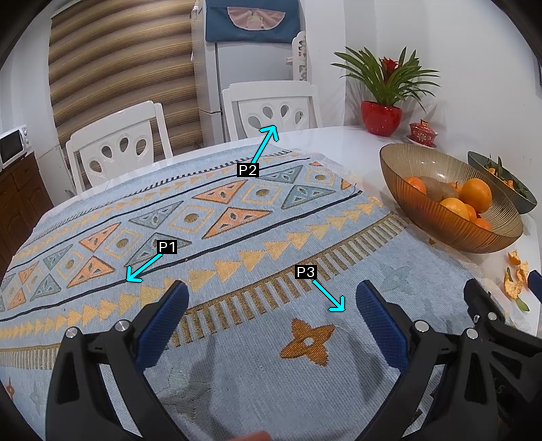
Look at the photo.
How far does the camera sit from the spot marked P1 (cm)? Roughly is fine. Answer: 18 centimetres
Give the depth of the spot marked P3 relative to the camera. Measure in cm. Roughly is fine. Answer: 15 centimetres
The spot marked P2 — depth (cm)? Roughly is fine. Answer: 67 centimetres
